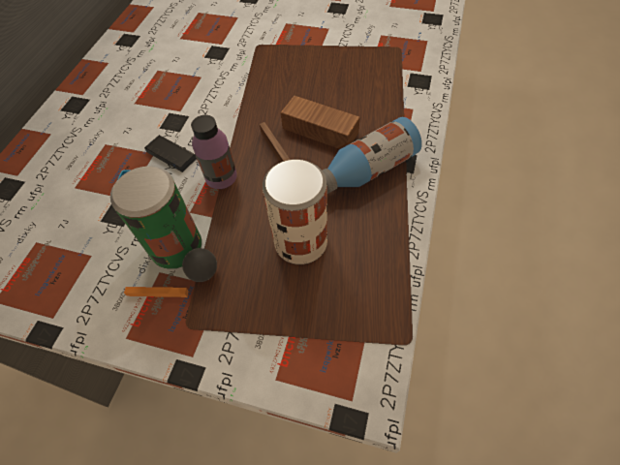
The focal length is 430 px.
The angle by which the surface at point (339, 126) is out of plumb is 89 degrees.
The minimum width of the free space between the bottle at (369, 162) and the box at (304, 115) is 18 mm.
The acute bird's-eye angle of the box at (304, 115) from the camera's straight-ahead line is 59 degrees.
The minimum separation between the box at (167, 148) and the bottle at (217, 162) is 30 mm.
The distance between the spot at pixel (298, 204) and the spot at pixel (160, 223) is 148 mm.
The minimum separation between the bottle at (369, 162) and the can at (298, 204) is 37 mm.
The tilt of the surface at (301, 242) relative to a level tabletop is 90 degrees.
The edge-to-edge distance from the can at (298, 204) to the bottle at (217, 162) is 104 mm.
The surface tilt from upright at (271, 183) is 89 degrees.
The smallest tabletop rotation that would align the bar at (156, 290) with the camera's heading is 84 degrees.
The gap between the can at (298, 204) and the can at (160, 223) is 92 mm.
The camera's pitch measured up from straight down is 32 degrees.
